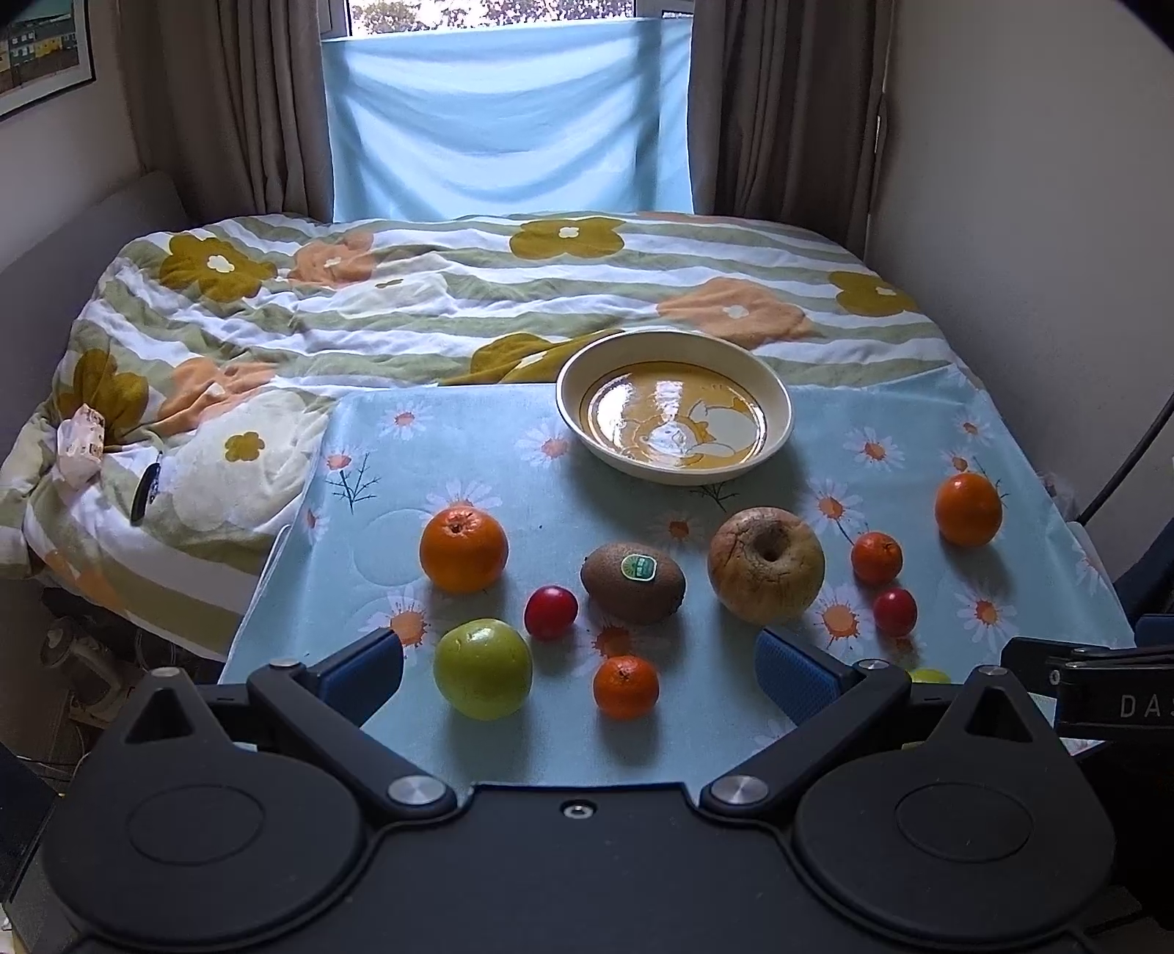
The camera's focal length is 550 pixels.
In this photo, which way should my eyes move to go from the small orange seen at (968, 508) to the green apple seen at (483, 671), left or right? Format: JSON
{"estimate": "left"}

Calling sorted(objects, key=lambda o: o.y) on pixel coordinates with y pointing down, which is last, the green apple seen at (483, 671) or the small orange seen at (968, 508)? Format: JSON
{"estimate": "the green apple"}

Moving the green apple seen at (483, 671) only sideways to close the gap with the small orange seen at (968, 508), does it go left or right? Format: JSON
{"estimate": "right"}

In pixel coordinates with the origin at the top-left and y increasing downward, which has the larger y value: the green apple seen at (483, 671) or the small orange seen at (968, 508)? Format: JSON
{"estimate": "the green apple"}

